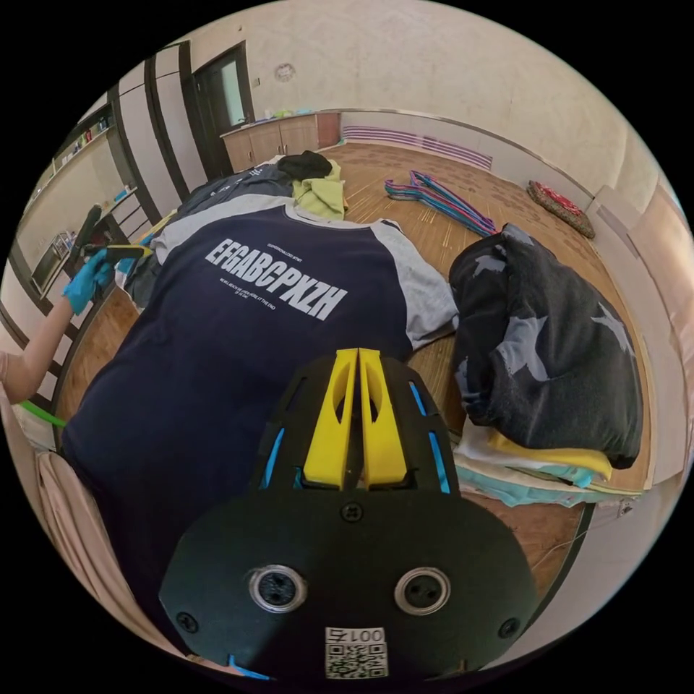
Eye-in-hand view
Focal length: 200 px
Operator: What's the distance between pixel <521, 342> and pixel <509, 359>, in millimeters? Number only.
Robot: 19
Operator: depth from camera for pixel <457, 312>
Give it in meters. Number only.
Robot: 0.234
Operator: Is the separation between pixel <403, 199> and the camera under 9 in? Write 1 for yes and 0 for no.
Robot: 0
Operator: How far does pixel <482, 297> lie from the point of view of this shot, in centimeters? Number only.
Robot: 19.2
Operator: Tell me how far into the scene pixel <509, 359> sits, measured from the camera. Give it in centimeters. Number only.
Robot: 10.6
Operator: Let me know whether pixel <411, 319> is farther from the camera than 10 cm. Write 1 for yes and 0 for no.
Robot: 1
